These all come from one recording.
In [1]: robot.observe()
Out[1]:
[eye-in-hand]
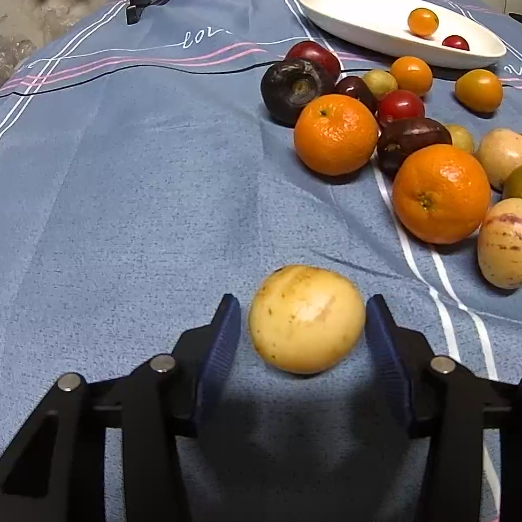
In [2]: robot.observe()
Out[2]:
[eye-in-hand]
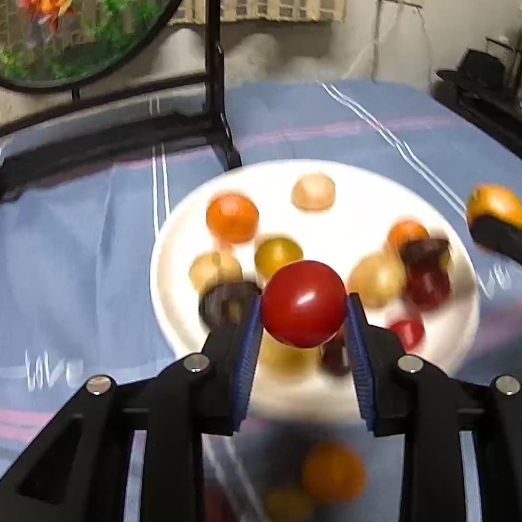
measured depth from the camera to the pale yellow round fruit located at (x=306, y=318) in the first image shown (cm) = 9.2
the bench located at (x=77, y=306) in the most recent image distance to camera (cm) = 21.2
